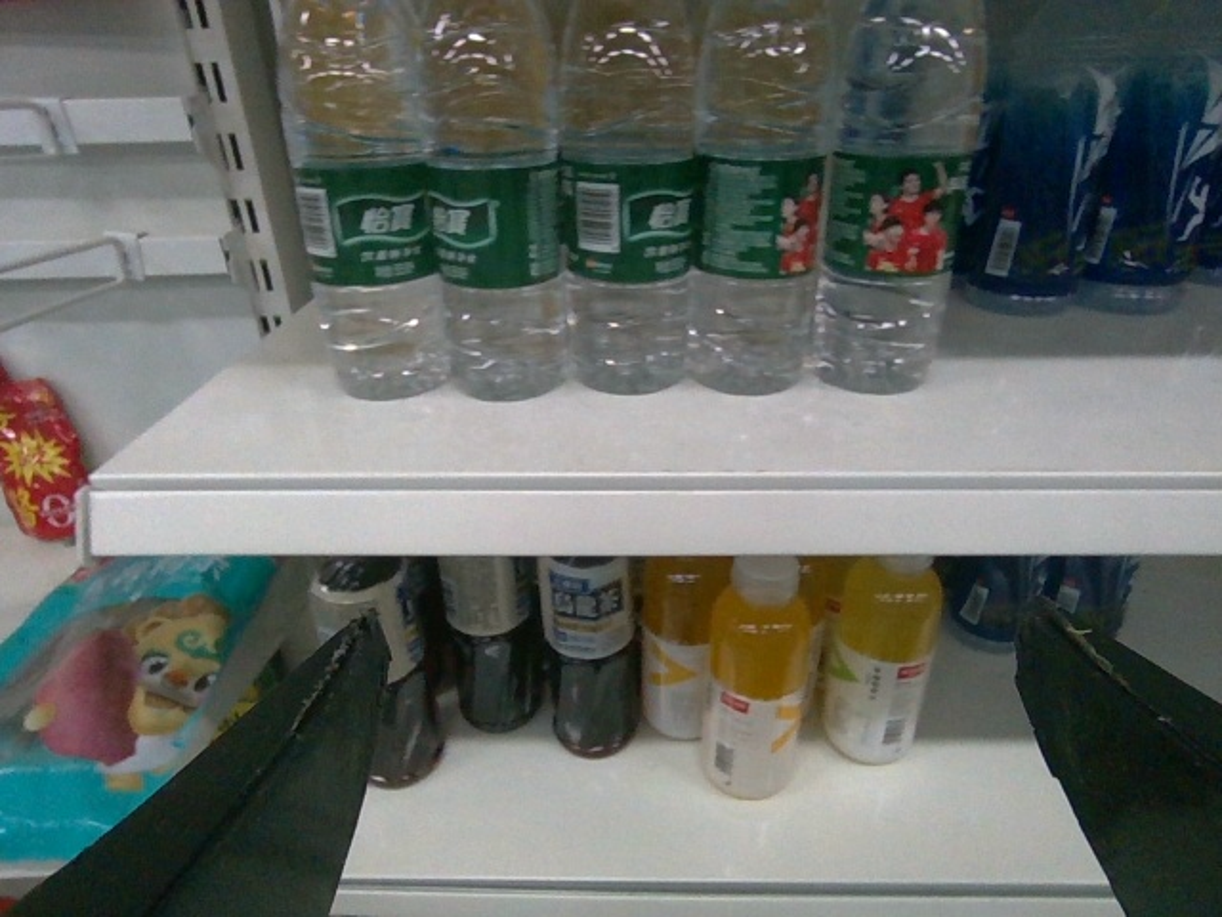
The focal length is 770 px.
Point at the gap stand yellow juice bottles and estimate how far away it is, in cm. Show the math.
Location: (758, 669)
Endpoints: (710, 673), (807, 681)
Apparent size = √((807 - 710)² + (681 - 673)²) = 97 px
Real size ≈ 6.2 cm
Distance from the camera = focal length × real size / apparent size = 770 × 6.2 / 97 = 49.2 cm
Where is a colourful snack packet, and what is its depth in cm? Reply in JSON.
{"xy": [115, 690], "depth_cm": 49.3}
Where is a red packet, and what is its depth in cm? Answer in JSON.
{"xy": [35, 461], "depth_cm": 69.7}
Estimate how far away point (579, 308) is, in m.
0.391
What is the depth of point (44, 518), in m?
0.713
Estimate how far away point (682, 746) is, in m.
0.571
